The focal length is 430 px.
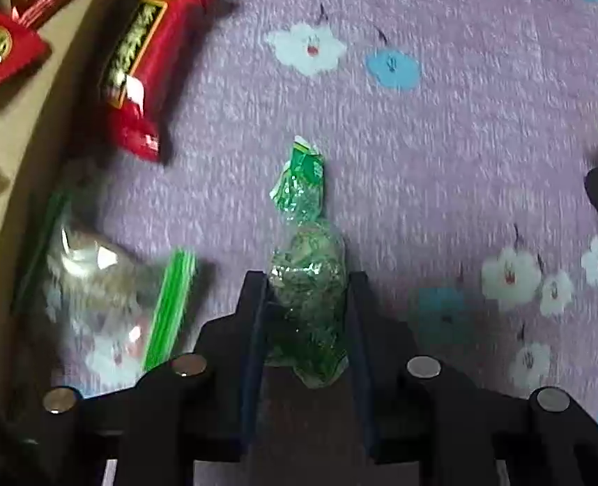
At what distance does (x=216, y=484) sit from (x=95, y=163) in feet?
0.367

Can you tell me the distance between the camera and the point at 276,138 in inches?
5.40

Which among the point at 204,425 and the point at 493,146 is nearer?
the point at 204,425

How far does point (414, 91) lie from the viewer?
0.476 feet

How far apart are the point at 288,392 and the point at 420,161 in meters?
0.089

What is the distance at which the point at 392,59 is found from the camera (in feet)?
0.477

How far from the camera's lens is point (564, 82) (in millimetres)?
156

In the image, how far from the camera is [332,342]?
0.118 meters

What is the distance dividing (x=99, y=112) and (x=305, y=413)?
11.5 centimetres

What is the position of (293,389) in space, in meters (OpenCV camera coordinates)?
(-0.002, 0.046, 0.130)

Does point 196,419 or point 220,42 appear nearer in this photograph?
point 196,419

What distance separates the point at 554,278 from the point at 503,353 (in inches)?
1.43

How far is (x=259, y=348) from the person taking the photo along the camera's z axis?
98 mm

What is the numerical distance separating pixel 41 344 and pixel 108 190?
0.185 ft

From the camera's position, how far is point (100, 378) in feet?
0.398

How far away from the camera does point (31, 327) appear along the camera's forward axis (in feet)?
0.392

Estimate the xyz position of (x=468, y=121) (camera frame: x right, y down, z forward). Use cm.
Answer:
(6.4, -4.4, 14.7)

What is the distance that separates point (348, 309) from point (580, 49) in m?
0.171

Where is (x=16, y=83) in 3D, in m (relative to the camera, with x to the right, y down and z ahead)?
(-0.103, -0.053, 0.122)

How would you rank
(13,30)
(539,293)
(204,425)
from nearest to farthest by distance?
(204,425) → (13,30) → (539,293)

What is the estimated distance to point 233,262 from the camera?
132 mm

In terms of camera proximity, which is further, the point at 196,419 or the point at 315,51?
the point at 315,51

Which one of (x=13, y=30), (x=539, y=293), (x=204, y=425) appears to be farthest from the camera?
(x=539, y=293)
